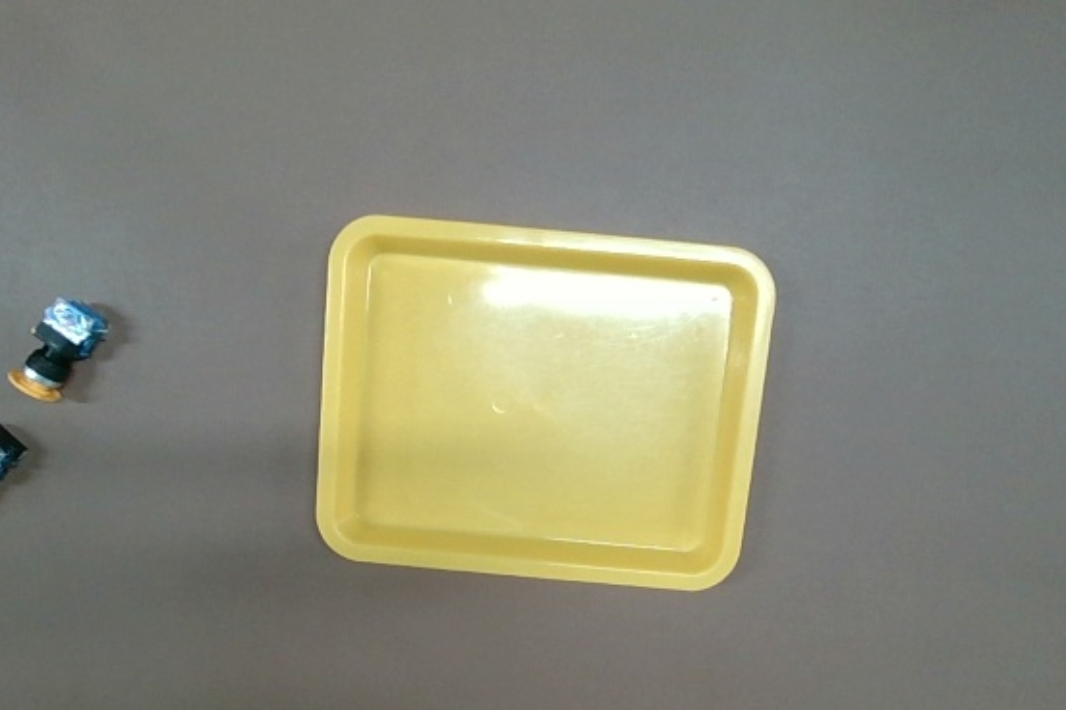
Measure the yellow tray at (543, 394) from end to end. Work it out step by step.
True size ~ 33.2 cm
Edge pixels: (323, 384), (756, 422)
Size in pixels = sqrt((756 - 323)**2 + (422 - 384)**2) = 435 px
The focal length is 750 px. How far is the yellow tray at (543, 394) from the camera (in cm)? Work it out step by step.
Depth = focal length * true size / size in pixels = 750 * 33.2 / 435 = 57.2 cm
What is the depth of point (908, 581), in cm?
61.1
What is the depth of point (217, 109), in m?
0.567
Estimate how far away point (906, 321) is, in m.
0.580
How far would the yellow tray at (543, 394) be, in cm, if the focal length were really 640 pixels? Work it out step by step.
Depth = focal length * true size / size in pixels = 640 * 33.2 / 435 = 48.8 cm
